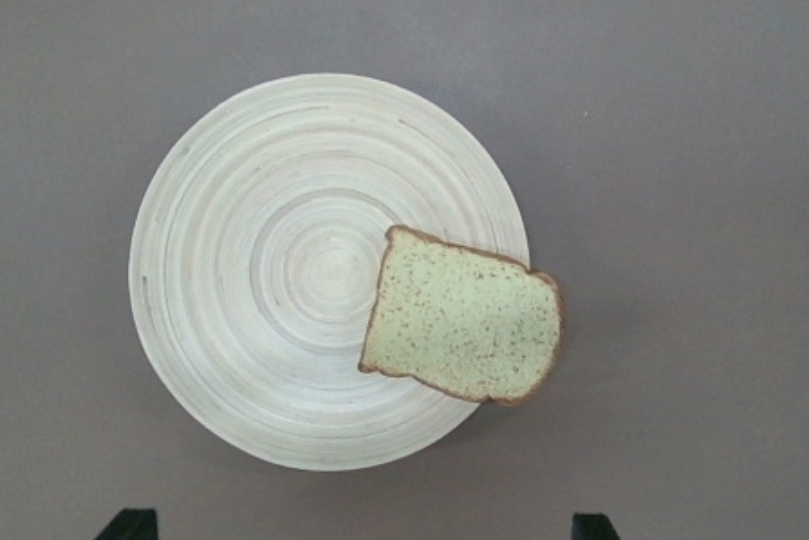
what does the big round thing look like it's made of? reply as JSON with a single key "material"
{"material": "wood or bamboo"}
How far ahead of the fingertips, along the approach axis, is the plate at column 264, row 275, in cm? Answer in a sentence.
The forward distance from the fingertips along the gripper's pointing direction to the plate at column 264, row 275 is 38.7 centimeters.
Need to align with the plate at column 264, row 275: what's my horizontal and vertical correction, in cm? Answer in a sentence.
Before approaching the plate at column 264, row 275, the arm must first move 10.6 centimeters left and 1.8 centimeters up.
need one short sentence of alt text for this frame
A slice of bread hangs over the edge of a round, pale plate on a plain grey surface.
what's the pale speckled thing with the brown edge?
a slice of bread
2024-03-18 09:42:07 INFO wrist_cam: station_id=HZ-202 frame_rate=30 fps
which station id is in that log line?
HZ-202
